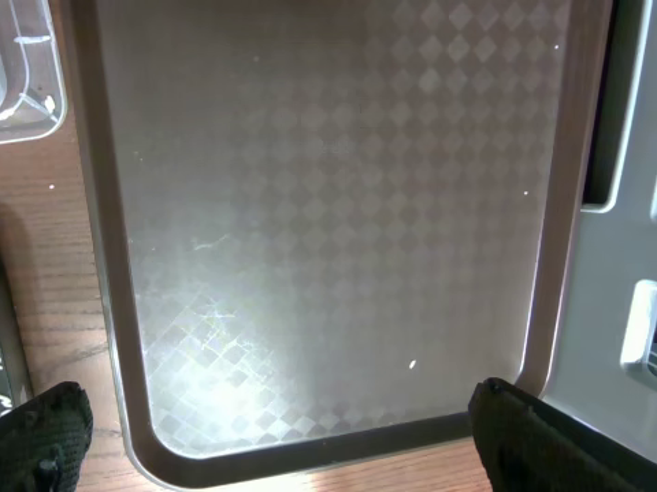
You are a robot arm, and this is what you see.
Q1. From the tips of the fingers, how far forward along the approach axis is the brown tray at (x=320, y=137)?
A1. about 0.185 m

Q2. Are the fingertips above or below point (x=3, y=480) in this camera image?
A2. above

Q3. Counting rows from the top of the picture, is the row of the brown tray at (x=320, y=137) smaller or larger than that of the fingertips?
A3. smaller

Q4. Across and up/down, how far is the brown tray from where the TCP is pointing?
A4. right: 0.025 m, then up: 0.016 m

